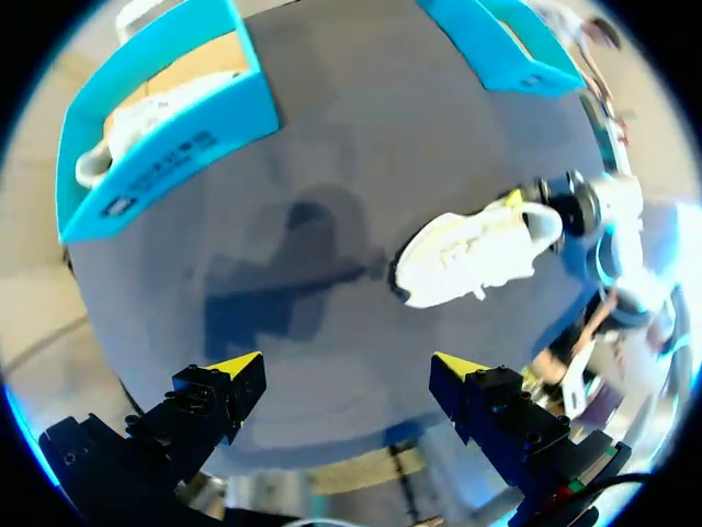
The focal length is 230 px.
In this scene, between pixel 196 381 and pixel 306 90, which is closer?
pixel 196 381

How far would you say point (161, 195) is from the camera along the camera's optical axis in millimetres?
265

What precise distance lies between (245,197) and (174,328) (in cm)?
25.4

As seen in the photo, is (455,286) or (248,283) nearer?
(455,286)

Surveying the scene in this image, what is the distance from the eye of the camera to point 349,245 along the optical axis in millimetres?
321

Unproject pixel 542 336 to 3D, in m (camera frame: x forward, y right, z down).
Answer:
(0.422, 0.495, 0.175)

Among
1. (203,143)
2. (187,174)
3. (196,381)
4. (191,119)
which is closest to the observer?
(196,381)

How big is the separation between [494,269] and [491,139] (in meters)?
0.262

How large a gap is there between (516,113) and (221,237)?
619 millimetres

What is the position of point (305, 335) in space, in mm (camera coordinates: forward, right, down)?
(335, -66, 101)

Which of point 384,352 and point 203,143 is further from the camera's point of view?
point 384,352

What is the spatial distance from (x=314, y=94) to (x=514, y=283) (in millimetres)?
492

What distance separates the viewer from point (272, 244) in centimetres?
30.7

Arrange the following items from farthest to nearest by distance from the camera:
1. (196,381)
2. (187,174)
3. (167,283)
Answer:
(167,283)
(187,174)
(196,381)

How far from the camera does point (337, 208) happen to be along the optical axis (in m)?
0.311

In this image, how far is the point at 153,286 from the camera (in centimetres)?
28.7

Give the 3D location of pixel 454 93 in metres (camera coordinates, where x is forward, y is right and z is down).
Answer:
(0.299, 0.191, -0.315)

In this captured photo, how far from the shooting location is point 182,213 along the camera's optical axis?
0.278 metres

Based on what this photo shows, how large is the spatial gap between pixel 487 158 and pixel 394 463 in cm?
152.5

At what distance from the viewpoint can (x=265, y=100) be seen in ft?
0.633

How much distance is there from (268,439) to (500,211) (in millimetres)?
588

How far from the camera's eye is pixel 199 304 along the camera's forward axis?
30.5 cm

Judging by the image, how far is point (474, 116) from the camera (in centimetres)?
31.1
